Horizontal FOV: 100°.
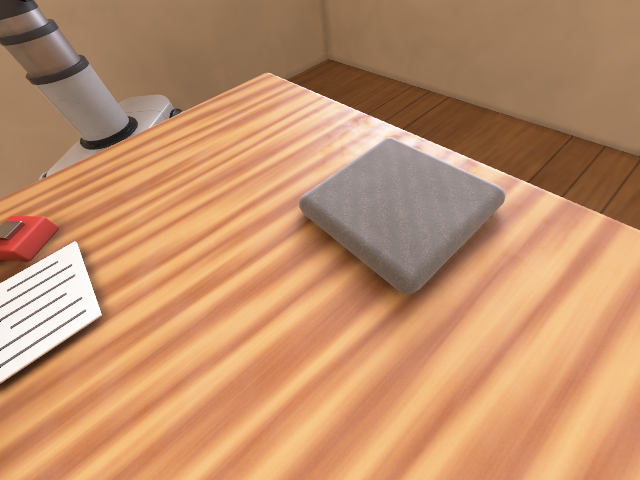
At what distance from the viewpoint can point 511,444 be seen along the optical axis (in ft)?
0.712

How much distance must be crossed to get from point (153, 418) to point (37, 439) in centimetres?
11.5

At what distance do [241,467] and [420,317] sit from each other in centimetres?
21.3

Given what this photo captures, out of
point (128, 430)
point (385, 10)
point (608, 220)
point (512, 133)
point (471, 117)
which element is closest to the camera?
point (128, 430)

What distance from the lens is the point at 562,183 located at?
1291 millimetres

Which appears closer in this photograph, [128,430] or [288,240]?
[128,430]

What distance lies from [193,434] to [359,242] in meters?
0.248

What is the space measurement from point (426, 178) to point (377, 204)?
0.080 m

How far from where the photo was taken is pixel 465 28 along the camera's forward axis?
1563 millimetres

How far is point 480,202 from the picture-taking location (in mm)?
325

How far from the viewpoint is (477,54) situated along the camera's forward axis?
1.594m

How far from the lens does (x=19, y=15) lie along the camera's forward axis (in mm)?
669

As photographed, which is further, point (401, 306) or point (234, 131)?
point (234, 131)

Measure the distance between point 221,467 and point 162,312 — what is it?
0.586 feet

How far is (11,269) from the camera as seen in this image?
1.312 feet

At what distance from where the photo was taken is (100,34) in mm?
1477

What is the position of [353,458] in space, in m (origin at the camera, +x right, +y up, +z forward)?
(0.028, -0.181, 0.224)

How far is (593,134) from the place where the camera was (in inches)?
55.68

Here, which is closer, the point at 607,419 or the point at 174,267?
the point at 607,419

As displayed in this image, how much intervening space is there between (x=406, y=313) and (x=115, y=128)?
1.091 m

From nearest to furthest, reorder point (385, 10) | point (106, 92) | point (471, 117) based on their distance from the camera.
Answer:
point (106, 92) < point (471, 117) < point (385, 10)

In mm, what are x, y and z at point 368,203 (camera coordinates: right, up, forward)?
(62, 47, 347)

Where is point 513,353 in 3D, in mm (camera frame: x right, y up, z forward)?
(183, -107, 255)
